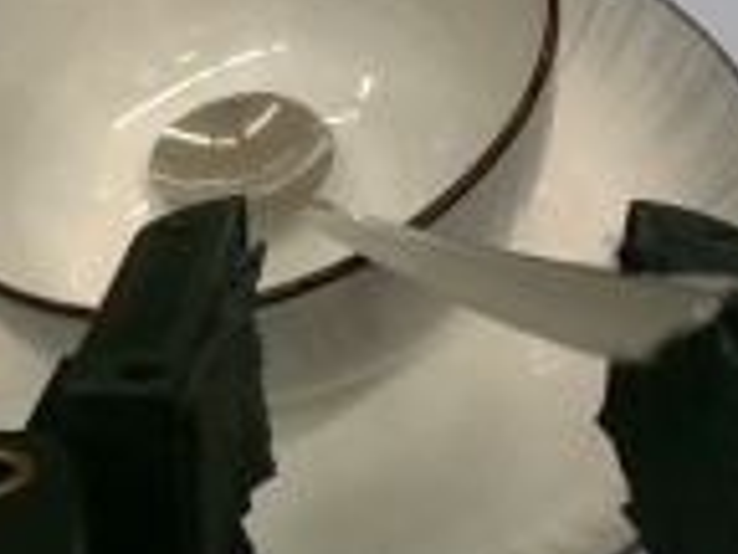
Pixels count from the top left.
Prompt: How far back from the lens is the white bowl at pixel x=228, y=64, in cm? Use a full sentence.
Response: The white bowl at pixel x=228, y=64 appears at a camera distance of 22.9 cm.

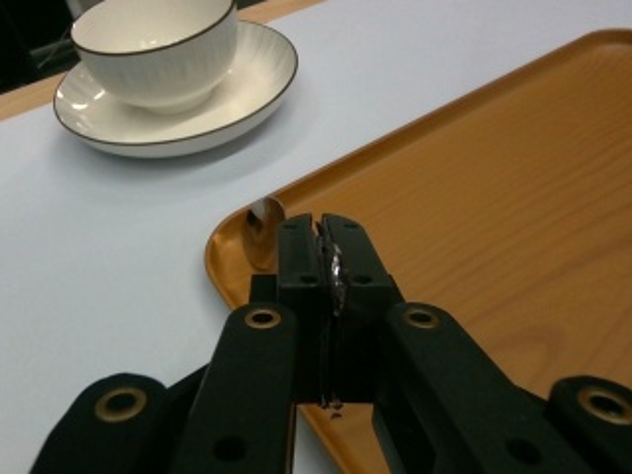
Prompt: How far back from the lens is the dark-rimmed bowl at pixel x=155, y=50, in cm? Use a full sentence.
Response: The dark-rimmed bowl at pixel x=155, y=50 appears at a camera distance of 24.7 cm.

